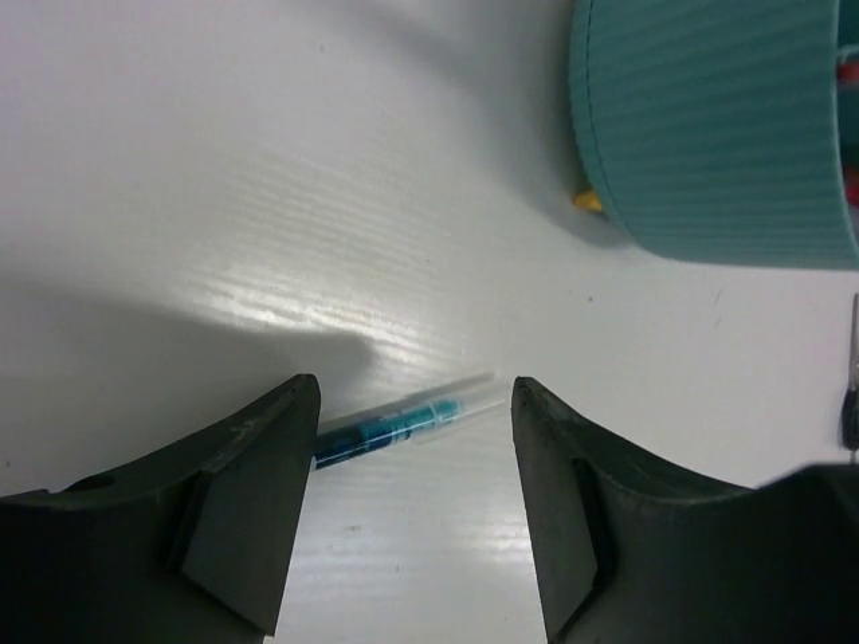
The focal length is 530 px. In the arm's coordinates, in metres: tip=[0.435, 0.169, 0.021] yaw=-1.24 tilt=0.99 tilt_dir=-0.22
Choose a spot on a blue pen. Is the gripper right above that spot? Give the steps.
Blue pen: pixel (363, 436)
Spot straight below the gripper: (370, 375)
Error right in the image ~ -0.004 m
Error up in the image ~ -0.019 m
Image right, in the arm's axes = (cos(yaw), sin(yaw)) = (cos(-1.24), sin(-1.24)) = (0.325, -0.946)
Image up, in the arm's axes = (-sin(yaw), cos(yaw)) = (0.946, 0.325)
Move = error right * image right + error up * image up = -0.004 * (0.325, -0.946) + (-0.019) * (0.946, 0.325) = (-0.019, -0.002) m
Goal = tip + move = (0.435, 0.169) + (-0.019, -0.002) = (0.416, 0.167) m
Length of the move = sqrt((-0.019)**2 + (-0.002)**2) = 0.019 m
Lined up (within 0.02 m)? 0.019 < 0.02, so yes
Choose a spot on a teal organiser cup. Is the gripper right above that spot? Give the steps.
Teal organiser cup: pixel (708, 103)
Spot straight below the gripper: (370, 375)
Error right in the image ~ 0.071 m
Error up in the image ~ 0.080 m
Image right, in the arm's axes = (cos(yaw), sin(yaw)) = (cos(-1.24), sin(-1.24)) = (0.325, -0.946)
Image up, in the arm's axes = (-sin(yaw), cos(yaw)) = (0.946, 0.325)
Move = error right * image right + error up * image up = 0.071 * (0.325, -0.946) + 0.080 * (0.946, 0.325) = (0.099, -0.041) m
Goal = tip + move = (0.435, 0.169) + (0.099, -0.041) = (0.534, 0.128) m
Length of the move = sqrt(0.099**2 + (-0.041)**2) = 0.107 m
Lined up (within 0.02 m)? 0.107 >= 0.02, so no
